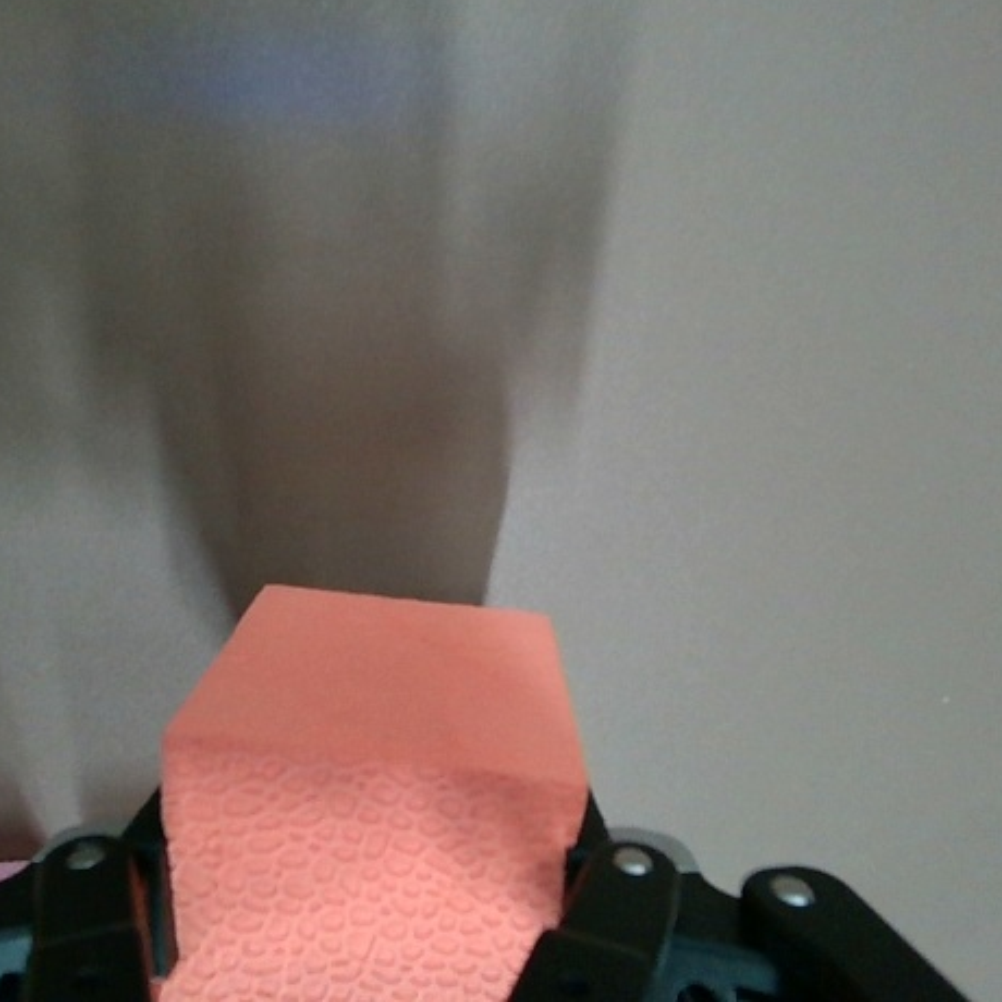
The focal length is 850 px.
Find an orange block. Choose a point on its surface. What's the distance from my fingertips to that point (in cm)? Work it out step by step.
Where the fingertips would meet: pixel (383, 807), depth ≈ 16.4 cm
Orange block: pixel (377, 785), depth ≈ 11.5 cm
Ahead = object depth - fingertip depth = 11.5 - 16.4 = -4.9 cm
Right of the fingertips ≈ 0.2 cm
Down from the fingertips ≈ -2.2 cm
Total distance = √(ahead² + right² + down²) = √((-4.9)² + 0.2² + (-2.2)²) = 5.4 cm
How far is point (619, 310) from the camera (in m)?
0.179
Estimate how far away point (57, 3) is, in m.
0.142
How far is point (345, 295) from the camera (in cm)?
17.1
